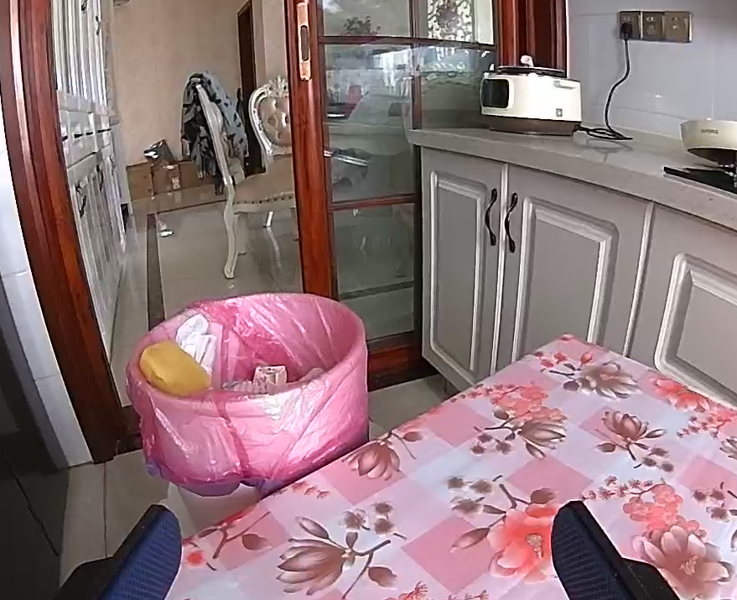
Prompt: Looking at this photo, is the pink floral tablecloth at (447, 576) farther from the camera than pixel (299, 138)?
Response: No.

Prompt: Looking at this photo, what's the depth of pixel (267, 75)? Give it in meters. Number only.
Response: 4.680

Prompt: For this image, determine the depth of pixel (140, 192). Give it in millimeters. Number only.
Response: 5052

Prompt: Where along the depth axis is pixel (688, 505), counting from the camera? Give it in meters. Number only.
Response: 0.340

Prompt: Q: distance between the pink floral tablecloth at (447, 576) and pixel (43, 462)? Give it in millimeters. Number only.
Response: 1176

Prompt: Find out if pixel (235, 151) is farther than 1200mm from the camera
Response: Yes.

